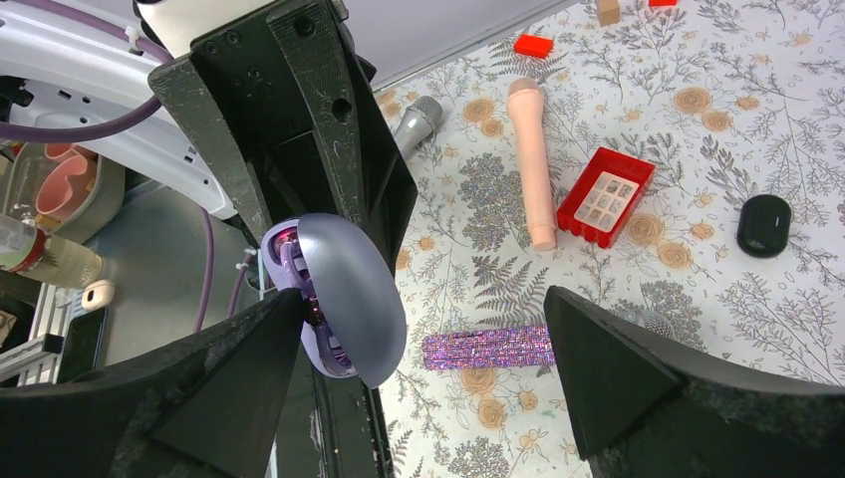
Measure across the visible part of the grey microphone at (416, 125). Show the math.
Actual size: about 4.4 cm
Edges: (404, 114), (427, 136)
Size in pixels = sqrt((427 - 404)^2 + (136 - 114)^2) = 32 px
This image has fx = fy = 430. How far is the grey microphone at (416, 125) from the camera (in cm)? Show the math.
Depth = focal length * actual size / size in pixels = 430 * 4.4 / 32 = 59.1 cm
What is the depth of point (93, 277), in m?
0.73
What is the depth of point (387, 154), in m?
0.20
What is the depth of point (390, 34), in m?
0.71
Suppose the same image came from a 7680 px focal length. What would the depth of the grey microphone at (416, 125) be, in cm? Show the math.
Depth = focal length * actual size / size in pixels = 7680 * 4.4 / 32 = 1056.0 cm
